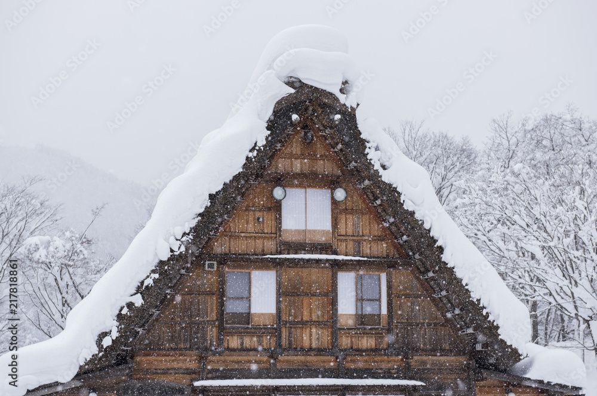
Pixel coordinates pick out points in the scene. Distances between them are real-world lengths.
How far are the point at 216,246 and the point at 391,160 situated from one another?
3.68 meters

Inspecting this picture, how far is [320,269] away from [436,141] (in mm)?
16144

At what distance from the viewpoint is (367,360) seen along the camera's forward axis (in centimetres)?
936

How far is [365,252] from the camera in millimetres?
9602

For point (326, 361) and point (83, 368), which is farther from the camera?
point (326, 361)

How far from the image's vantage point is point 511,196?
16.0 meters

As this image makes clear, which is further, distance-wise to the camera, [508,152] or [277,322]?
[508,152]

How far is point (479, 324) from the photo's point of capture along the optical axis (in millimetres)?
8781

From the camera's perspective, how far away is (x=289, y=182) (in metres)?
9.61

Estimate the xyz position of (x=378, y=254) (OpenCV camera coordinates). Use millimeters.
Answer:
(1571, 1112, 9609)

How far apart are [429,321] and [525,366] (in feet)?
6.30

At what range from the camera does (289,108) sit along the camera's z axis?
29.7 feet

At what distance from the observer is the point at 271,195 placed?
9.51 metres

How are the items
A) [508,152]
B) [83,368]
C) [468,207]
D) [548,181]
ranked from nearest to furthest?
[83,368] → [548,181] → [468,207] → [508,152]

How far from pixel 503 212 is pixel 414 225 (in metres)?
8.52

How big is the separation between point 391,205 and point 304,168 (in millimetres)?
1885

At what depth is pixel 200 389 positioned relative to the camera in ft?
29.0

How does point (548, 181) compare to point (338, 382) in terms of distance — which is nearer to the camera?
point (338, 382)

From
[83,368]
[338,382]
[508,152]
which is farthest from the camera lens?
[508,152]

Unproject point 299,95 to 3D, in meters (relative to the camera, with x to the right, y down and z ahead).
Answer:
(0.02, -1.90, 8.98)

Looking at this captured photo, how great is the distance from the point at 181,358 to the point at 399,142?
16.6 meters

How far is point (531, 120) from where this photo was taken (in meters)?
23.7

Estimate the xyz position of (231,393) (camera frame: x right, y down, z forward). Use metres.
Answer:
(-1.23, 3.60, 8.96)
